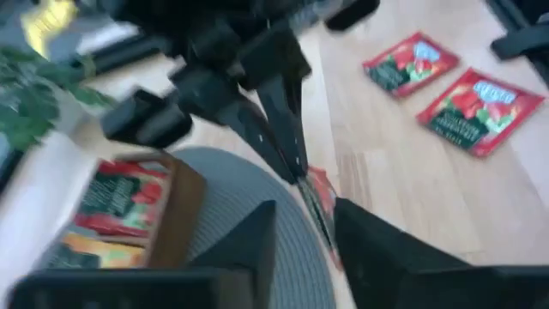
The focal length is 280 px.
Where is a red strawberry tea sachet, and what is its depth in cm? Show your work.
Pixel: (118, 206)
Endpoints: (109, 234), (135, 163)
Apparent span = sqrt((135 - 109)^2 + (234 - 163)^2) = 76 px
Actual span ≈ 6.9 cm
Distance from the camera = focal length * actual span / apparent span = 280 * 6.9 / 76 = 25.4 cm
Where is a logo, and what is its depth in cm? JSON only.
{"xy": [492, 93], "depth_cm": 24.6}
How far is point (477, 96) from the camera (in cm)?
25.0
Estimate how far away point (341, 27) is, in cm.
18.1
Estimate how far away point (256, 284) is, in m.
0.062
